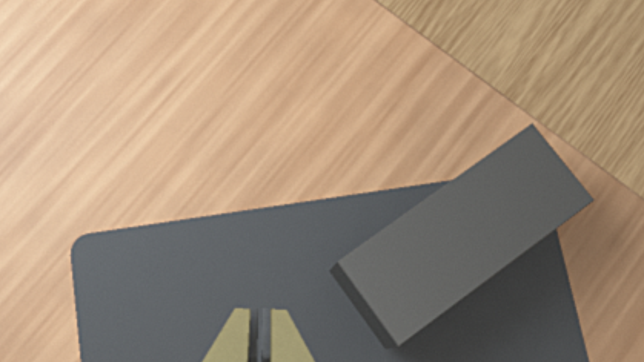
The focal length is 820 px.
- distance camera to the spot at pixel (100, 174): 15 inches
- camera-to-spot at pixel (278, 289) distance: 14 inches
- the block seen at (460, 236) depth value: 14 inches
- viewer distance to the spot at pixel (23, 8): 15 inches
